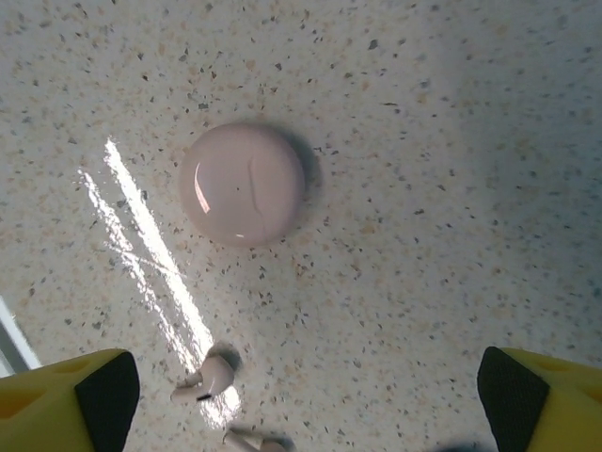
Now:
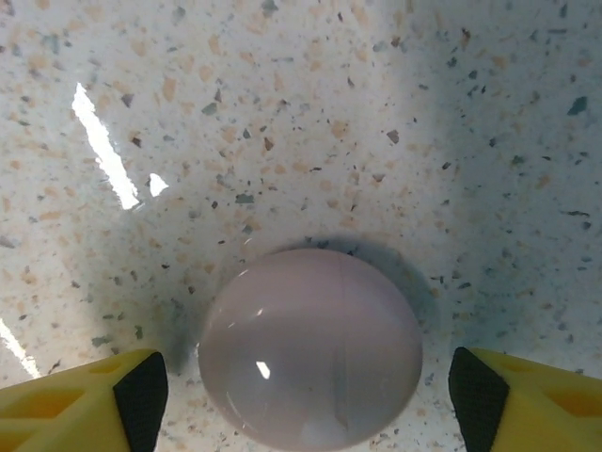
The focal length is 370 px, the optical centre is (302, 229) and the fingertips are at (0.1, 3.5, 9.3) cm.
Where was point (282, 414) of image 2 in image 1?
[225, 212]
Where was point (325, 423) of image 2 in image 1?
[250, 214]
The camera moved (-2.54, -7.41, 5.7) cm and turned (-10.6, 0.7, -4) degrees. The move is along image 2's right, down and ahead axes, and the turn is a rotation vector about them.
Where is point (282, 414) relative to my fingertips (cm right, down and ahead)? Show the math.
In image 1: (225, 212)
Lens distortion: small
With the camera's turn undone = (225, 212) rotated by (10.6, -0.7, 4) degrees = (222, 136)
Parallax in y = 136 - 414 = -278 px
Pixels from centre = 136 - 229 = -93 px
Depth = (focal length * move down - pixels from centre * move ahead) / parallax = (370 * (-7.41) - (-93) * 5.7) / (-278) = (-2741.7 - (-530.1)) / (-278) = -2211.6 / (-278) = 8.0 cm
Right of the camera = (x - centre x) * depth / focal length = (282 - 302) * 8.0 / 370 = -0.4 cm
Down from the camera = (y - centre y) * depth / focal length = (414 - 229) * 8.0 / 370 = 4.0 cm
Offset = (right, down, depth) - fingertips = (-0.4, 4.0, 8.0) - (0.1, 3.5, 9.3) = (-0.5, 0.5, -1.3) cm
Between the fingers? yes
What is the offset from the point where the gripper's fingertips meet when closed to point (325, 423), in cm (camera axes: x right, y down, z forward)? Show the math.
In image 1: (250, 214)
Lens distortion: small
With the camera's turn undone = (250, 214) rotated by (10.6, -0.7, 4) degrees = (248, 140)
Parallax in y = 140 - 423 = -283 px
Pixels from centre = 140 - 229 = -89 px
Depth = (focal length * move down - pixels from centre * move ahead) / parallax = (370 * (-7.41) - (-89) * 5.7) / (-283) = (-2741.7 - (-507.3)) / (-283) = -2234.4 / (-283) = 7.9 cm
Right of the camera = (x - centre x) * depth / focal length = (325 - 302) * 7.9 / 370 = 0.5 cm
Down from the camera = (y - centre y) * depth / focal length = (423 - 229) * 7.9 / 370 = 4.1 cm
Offset = (right, down, depth) - fingertips = (0.5, 4.1, 7.9) - (0.1, 3.5, 9.3) = (0.4, 0.6, -1.4) cm
Between the fingers? yes
